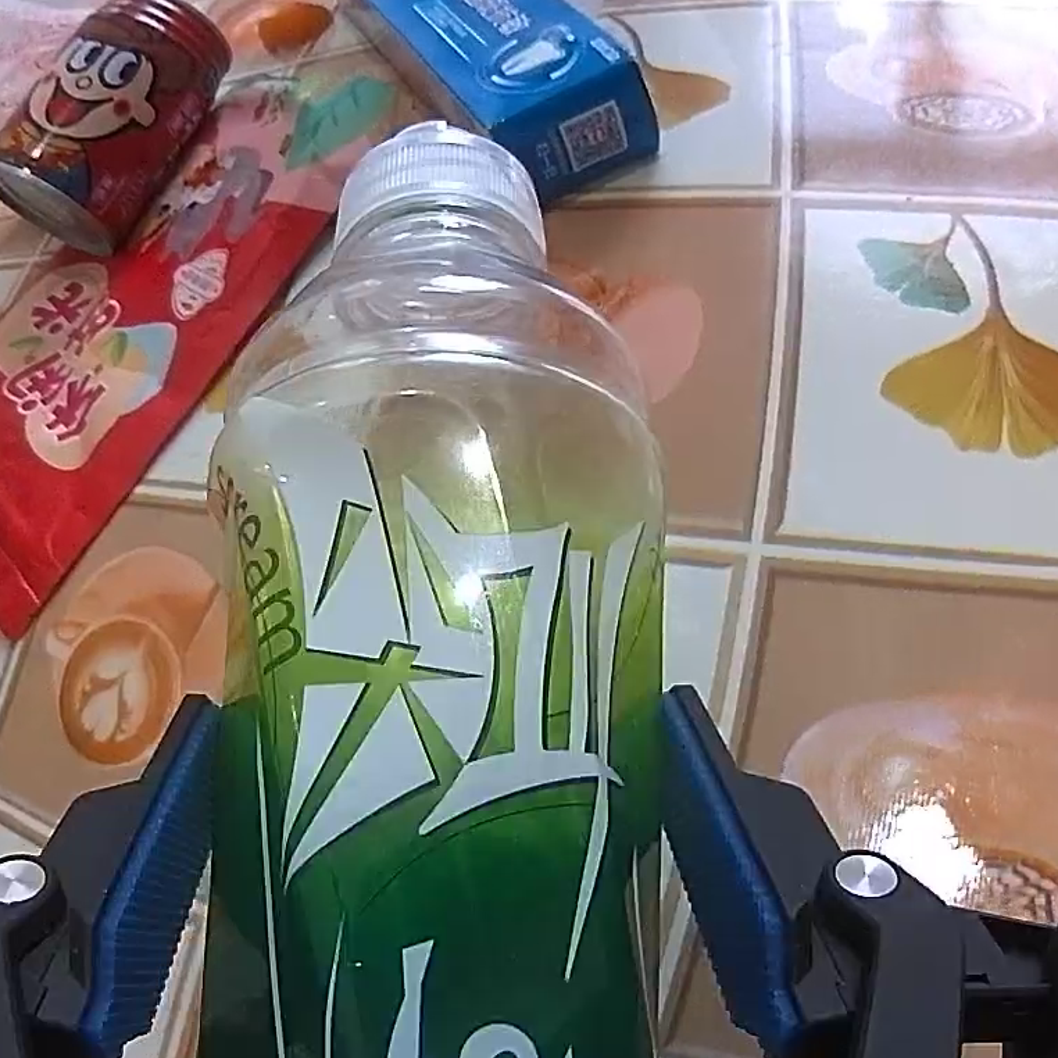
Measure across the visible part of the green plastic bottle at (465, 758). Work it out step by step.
Real size ≈ 5.8 cm
Edge pixels: (221, 758), (654, 758)
Size in the image = 654 - 221 = 433 px
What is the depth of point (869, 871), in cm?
7.4
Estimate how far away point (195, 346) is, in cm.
25.0
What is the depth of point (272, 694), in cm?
10.5
